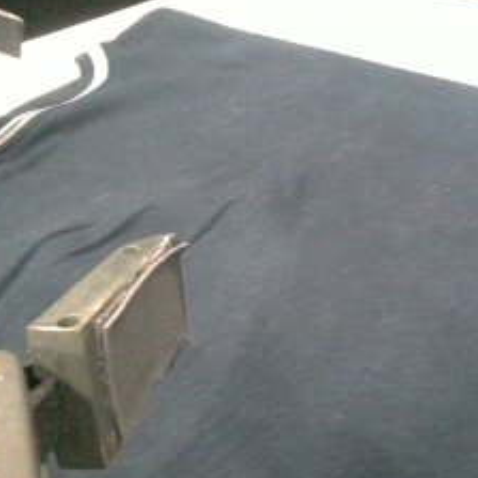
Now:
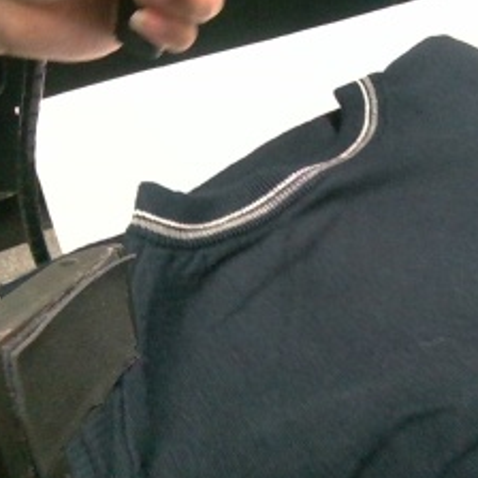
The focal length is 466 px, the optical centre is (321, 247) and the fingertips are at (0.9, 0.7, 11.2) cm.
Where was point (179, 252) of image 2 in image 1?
out of view
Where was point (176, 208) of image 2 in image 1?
out of view
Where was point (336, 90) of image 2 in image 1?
[75, 58]
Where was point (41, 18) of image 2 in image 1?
out of view
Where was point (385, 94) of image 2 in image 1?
[113, 56]
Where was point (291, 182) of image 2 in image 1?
[15, 123]
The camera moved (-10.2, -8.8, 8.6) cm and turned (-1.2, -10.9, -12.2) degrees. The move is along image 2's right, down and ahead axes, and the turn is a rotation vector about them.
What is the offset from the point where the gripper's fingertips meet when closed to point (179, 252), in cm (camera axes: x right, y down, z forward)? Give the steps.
Same point in image 1: out of view, so can't triangulate
Depth by eye ≈ 20.4 cm
Right of the camera = (x - centre x) × depth / focal length = (179 - 321) × 20.4 / 466 = -6.2 cm
Down from the camera = (y - centre y) × depth / focal length = (252 - 247) × 20.4 / 466 = 0.2 cm
From the fingertips = (right, down, depth) - fingertips = (-6.2, 0.2, 20.4) - (0.9, 0.7, 11.2) = (-7.1, -0.5, 9.2) cm
Would closing now pinch that exact spot? no
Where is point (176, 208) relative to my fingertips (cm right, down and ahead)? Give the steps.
Same point in image 1: out of view, so can't triangulate
Depth by eye ≈ 21.4 cm
Right of the camera = (x - centre x) × depth / focal length = (176 - 321) × 21.4 / 466 = -6.7 cm
Down from the camera = (y - centre y) × depth / focal length = (208 - 247) × 21.4 / 466 = -1.8 cm
From the fingertips = (right, down, depth) - fingertips = (-6.7, -1.8, 21.4) - (0.9, 0.7, 11.2) = (-7.6, -2.5, 10.2) cm
Would closing now pinch that exact spot? no
